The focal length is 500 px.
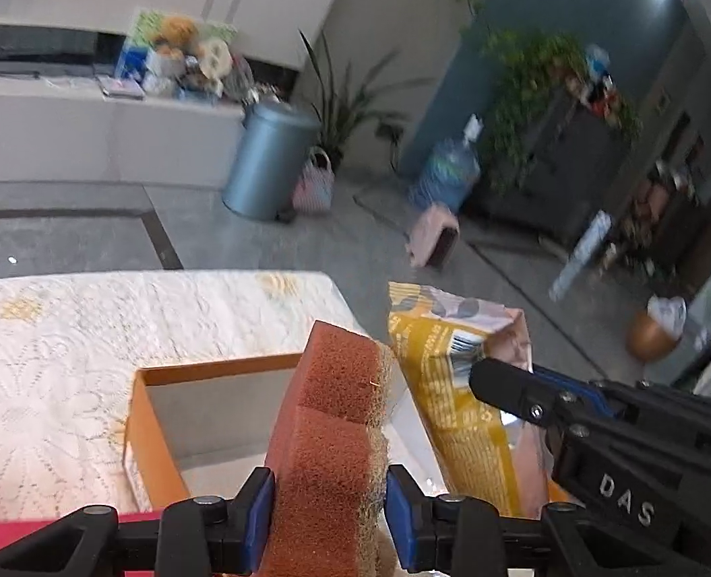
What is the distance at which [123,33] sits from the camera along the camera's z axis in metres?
1.431

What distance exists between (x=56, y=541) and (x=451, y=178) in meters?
2.497

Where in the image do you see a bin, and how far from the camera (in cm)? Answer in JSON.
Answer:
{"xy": [269, 159], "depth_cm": 159.7}

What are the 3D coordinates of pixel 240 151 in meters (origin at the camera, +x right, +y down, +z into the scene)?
(-0.384, -0.473, 1.642)

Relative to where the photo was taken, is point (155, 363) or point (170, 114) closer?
point (155, 363)

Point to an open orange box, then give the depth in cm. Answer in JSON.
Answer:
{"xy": [151, 435], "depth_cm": 25.9}

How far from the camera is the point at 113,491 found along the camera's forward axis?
31.1 cm

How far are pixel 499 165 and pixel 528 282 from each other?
678 millimetres

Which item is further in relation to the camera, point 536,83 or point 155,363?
point 536,83

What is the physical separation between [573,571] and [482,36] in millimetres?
2592

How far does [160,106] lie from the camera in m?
1.461

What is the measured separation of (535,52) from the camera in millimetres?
2306

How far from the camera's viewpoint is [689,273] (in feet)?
14.899

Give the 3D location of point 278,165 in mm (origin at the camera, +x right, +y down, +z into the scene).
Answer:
(-247, -409, 1611)

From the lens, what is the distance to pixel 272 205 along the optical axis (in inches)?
67.11

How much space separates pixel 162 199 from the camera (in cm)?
158.2

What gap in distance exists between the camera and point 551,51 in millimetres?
2288

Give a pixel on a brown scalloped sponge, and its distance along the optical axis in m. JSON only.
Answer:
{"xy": [329, 448], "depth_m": 0.135}

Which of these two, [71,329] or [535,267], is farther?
[535,267]

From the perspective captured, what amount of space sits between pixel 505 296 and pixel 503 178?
0.826m
